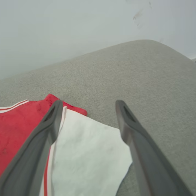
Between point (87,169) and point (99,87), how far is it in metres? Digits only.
0.161
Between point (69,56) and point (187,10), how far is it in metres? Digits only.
0.553
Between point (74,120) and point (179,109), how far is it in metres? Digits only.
0.175
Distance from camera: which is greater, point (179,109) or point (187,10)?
point (187,10)
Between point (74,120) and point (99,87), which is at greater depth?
point (99,87)
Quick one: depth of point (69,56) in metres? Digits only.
0.603
